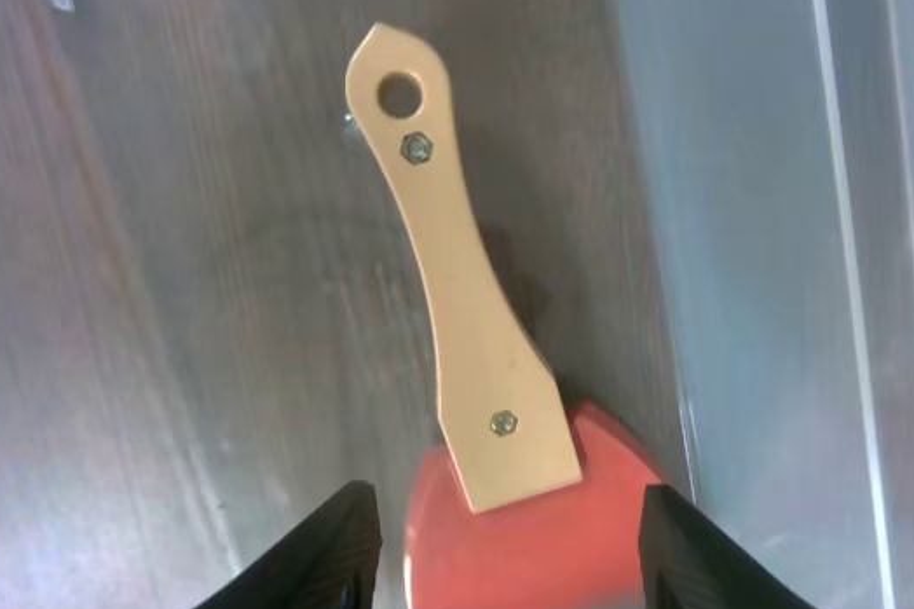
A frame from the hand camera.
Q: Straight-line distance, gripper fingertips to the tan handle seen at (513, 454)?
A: about 0.063 meters
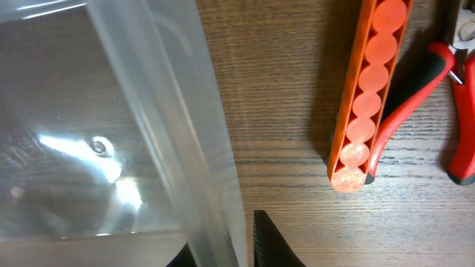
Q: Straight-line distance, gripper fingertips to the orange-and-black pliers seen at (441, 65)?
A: about 0.119 meters
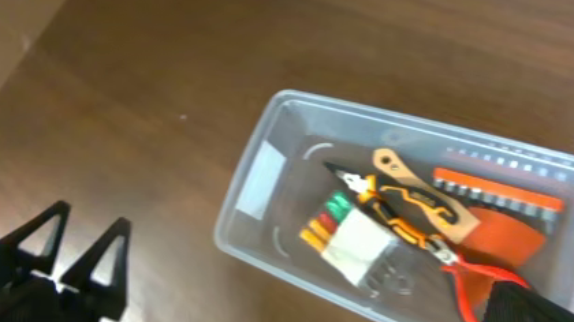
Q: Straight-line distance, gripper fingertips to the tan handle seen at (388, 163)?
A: about 0.426 meters
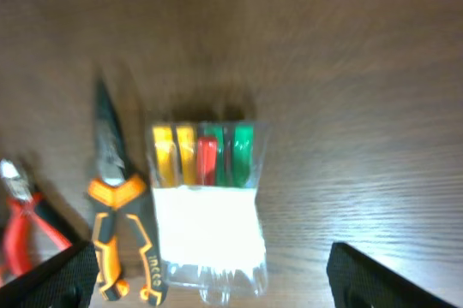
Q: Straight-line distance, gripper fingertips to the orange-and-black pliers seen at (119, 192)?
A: about 0.103 meters
